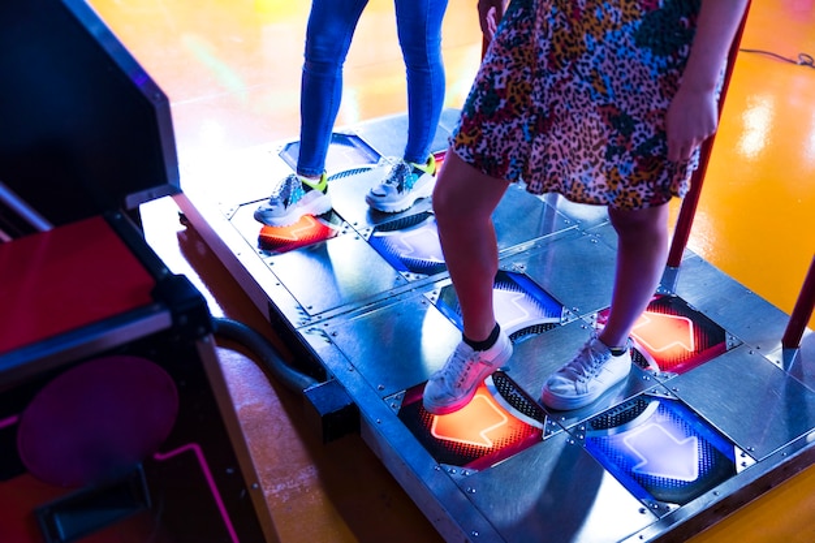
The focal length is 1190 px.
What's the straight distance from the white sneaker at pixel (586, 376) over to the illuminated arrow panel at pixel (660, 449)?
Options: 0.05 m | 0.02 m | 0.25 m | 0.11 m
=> 0.25 m
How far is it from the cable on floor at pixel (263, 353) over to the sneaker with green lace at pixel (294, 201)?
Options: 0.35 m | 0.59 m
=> 0.59 m
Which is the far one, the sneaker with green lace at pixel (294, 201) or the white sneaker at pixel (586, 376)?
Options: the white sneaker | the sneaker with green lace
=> the sneaker with green lace
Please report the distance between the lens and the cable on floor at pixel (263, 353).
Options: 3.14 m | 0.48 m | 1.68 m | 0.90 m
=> 3.14 m
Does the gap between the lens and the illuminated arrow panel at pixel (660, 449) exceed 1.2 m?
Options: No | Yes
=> Yes
